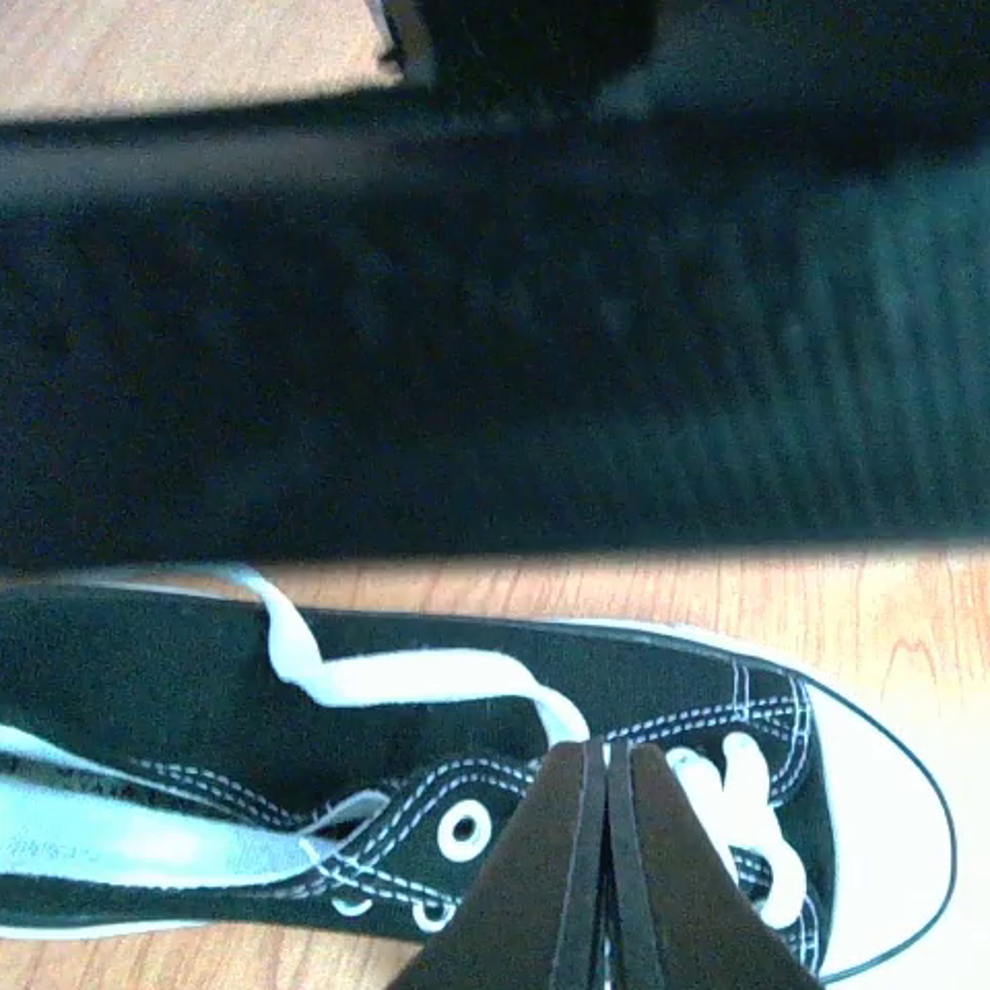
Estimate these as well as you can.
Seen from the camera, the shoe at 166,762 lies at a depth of 143 millimetres.
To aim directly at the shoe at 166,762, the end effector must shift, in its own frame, down.
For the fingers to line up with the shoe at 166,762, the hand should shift 79 millimetres to the left.
